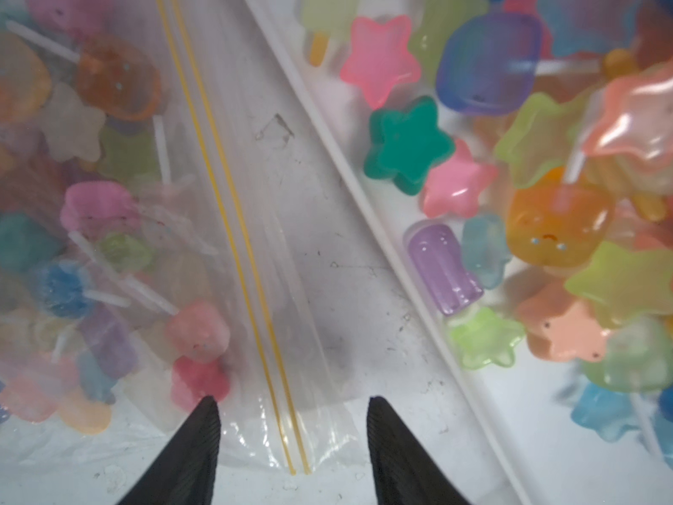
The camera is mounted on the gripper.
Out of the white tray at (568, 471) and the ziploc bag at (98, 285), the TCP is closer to the ziploc bag.
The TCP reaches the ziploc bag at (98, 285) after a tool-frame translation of 75 mm to the left, 29 mm up and 28 mm forward.
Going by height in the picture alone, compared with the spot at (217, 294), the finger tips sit lower.
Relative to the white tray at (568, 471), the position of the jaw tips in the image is higher.
